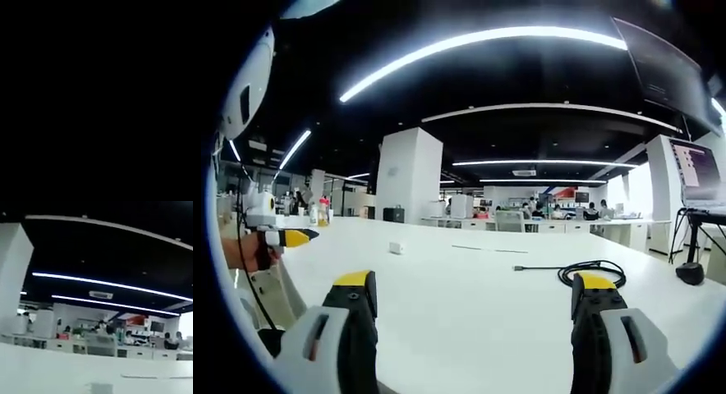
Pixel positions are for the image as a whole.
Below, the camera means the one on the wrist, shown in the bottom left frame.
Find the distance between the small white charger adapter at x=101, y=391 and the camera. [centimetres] The depth of the small white charger adapter at x=101, y=391 is 34.2 cm.
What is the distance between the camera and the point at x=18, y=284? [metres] The point at x=18, y=284 lies at roughly 3.455 m from the camera.
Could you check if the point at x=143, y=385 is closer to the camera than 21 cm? No.
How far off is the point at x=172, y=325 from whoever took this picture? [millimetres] Along the camera's viewing axis, the point at x=172, y=325 is 5824 mm out.
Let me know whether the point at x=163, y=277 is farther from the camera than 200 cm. Yes.
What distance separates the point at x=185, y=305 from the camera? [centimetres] In this image, the depth of the point at x=185, y=305 is roughly 558.5 cm.
